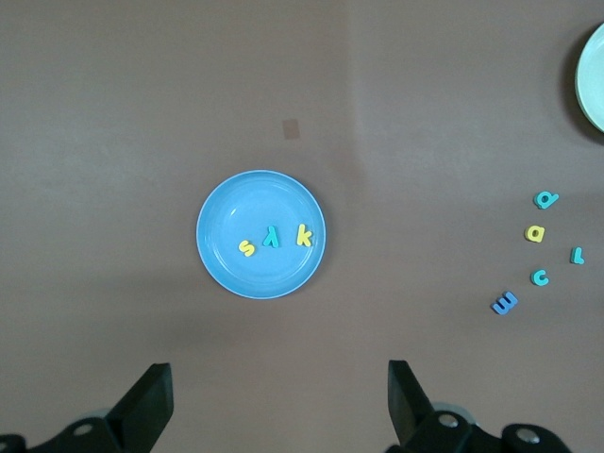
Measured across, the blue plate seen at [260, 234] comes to 196 millimetres.
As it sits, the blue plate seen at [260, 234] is 19 millimetres tall.
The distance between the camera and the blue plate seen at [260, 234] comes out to 576 millimetres.
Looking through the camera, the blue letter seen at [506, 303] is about 582 millimetres away.
